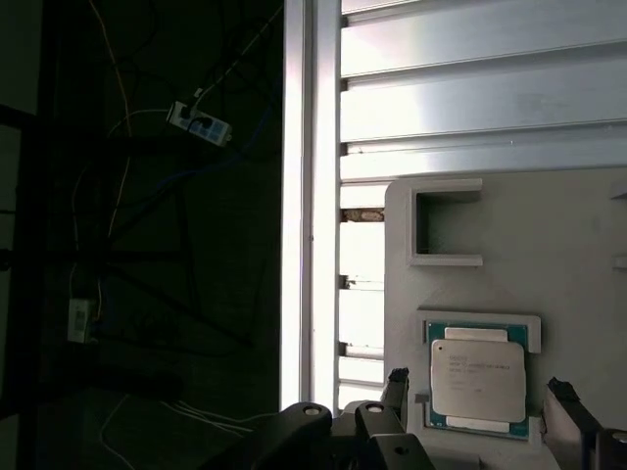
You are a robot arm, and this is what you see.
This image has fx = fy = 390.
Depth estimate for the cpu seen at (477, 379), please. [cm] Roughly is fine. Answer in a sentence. The cpu seen at (477, 379) lies at roughly 19 cm from the camera.
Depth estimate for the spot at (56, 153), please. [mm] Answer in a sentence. The spot at (56, 153) lies at roughly 1314 mm from the camera.
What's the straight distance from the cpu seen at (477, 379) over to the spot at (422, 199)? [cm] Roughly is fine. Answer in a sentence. The direct distance between the cpu seen at (477, 379) and the spot at (422, 199) works out to 9 cm.
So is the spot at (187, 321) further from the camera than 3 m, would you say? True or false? False
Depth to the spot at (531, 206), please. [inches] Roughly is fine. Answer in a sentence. The range from the camera to the spot at (531, 206) is 7 in.
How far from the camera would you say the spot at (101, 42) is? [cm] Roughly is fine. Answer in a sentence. Along the camera's viewing axis, the spot at (101, 42) is 129 cm out.
